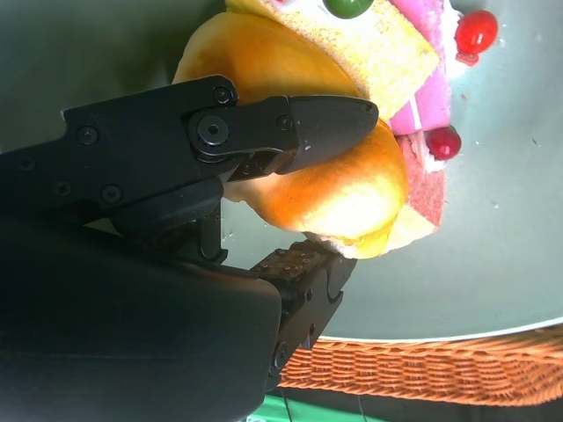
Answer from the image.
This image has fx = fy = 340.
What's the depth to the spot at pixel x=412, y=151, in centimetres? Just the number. 15.6
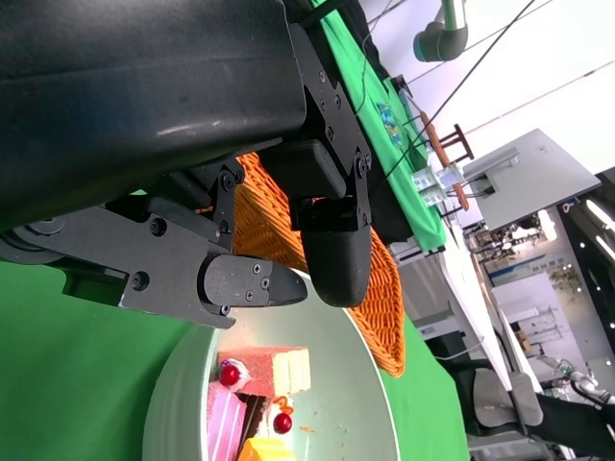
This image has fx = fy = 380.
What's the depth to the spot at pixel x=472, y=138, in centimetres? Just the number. 196.4
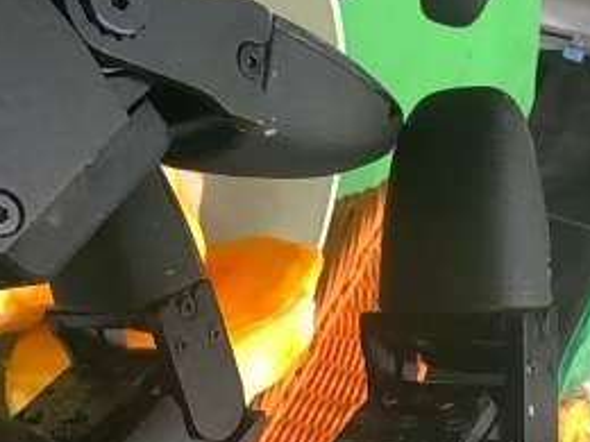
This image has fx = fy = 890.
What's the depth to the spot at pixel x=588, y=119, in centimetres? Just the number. 128.2
